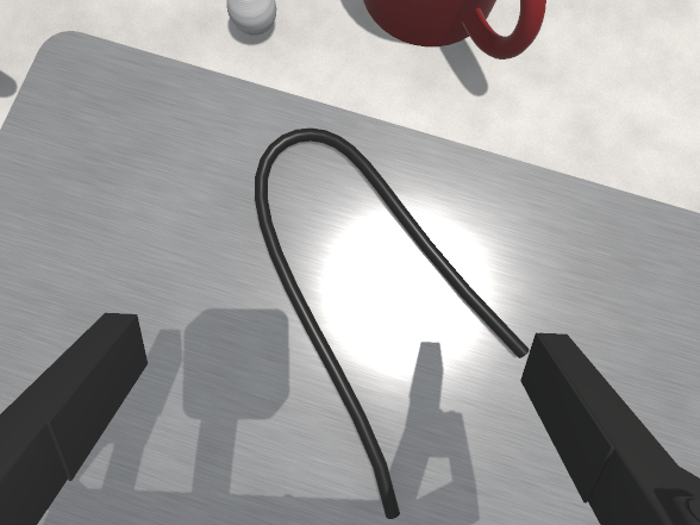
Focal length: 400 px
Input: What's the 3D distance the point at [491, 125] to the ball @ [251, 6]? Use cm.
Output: 13.7 centimetres
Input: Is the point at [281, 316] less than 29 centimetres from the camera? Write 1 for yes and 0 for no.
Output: 1
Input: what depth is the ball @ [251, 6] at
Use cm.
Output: 19.4 centimetres
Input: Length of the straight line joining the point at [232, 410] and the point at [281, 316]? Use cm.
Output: 4.9 centimetres
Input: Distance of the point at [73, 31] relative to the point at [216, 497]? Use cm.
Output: 25.0 centimetres
